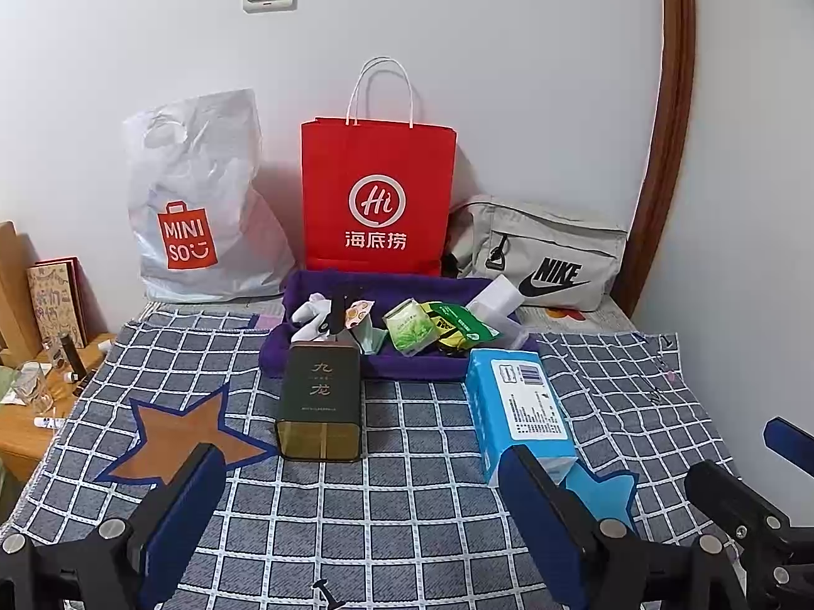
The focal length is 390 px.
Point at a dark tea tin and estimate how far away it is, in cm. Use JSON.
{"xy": [320, 405], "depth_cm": 35.4}
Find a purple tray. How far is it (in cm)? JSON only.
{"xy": [300, 292], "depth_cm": 58.6}
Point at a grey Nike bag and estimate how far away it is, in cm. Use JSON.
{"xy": [545, 254], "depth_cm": 59.0}
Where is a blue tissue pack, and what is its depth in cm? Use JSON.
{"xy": [520, 405], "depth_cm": 37.1}
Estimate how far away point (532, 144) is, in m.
0.61
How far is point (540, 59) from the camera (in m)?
0.50
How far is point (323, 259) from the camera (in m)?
0.62
